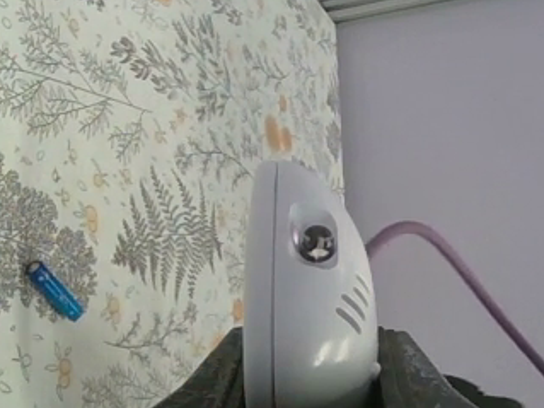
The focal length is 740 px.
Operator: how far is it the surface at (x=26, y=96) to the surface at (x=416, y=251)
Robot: 25.9 in
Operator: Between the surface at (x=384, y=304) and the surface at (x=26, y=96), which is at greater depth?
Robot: the surface at (x=384, y=304)
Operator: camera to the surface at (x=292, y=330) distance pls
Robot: 4.2 in
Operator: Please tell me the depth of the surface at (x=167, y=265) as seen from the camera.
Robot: 21.3 in
